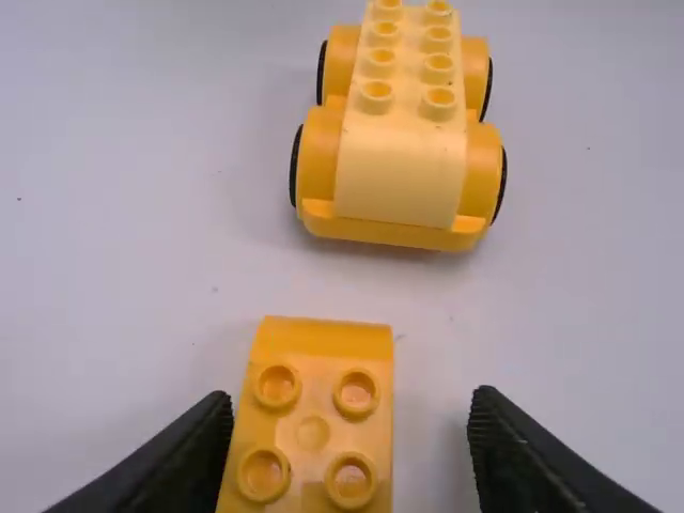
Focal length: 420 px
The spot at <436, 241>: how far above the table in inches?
0.6 inches
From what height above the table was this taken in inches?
4.2 inches
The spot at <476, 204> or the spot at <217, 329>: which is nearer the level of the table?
the spot at <217, 329>
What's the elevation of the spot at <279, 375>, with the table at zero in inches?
0.9 inches
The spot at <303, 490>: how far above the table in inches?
0.9 inches
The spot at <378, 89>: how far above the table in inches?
1.6 inches
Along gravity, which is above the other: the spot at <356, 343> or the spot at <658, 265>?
the spot at <356, 343>
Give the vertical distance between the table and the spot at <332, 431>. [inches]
0.9 inches
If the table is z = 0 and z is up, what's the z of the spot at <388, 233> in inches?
0.6 inches
